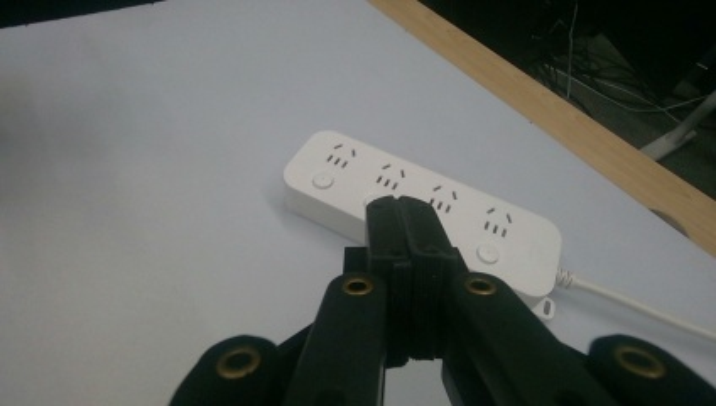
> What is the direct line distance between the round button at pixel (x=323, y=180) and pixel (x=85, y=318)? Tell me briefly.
approx 17.4 centimetres
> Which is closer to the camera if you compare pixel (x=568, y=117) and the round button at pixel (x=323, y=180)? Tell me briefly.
Looks like the round button at pixel (x=323, y=180).
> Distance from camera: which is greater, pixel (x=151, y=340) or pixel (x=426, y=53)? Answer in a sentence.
That would be pixel (x=426, y=53).
